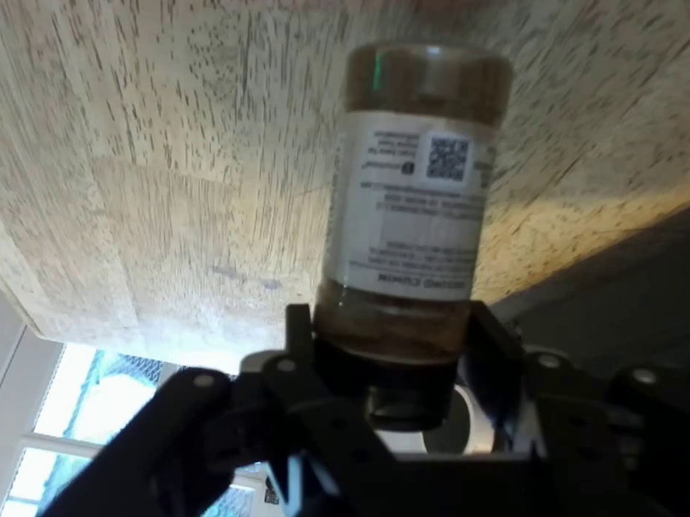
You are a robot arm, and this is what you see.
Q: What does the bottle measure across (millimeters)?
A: about 39 mm
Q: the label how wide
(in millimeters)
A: about 39 mm
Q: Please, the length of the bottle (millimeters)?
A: about 79 mm
